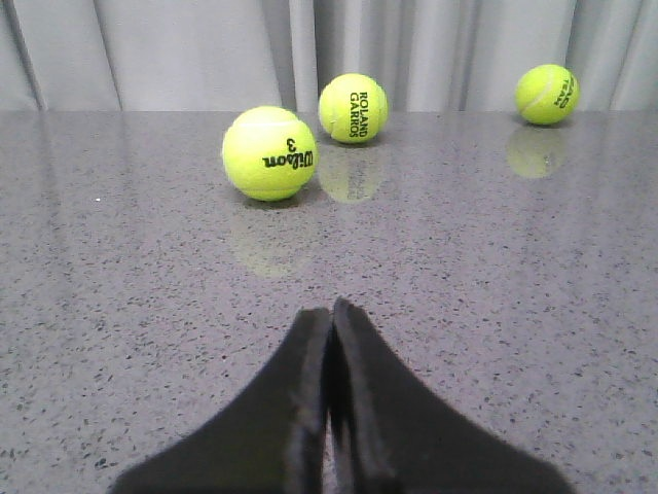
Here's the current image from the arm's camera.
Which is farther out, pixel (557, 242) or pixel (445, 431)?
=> Pixel (557, 242)
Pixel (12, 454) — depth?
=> Around 17.8 centimeters
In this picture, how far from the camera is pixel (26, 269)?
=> Around 29.0 centimeters
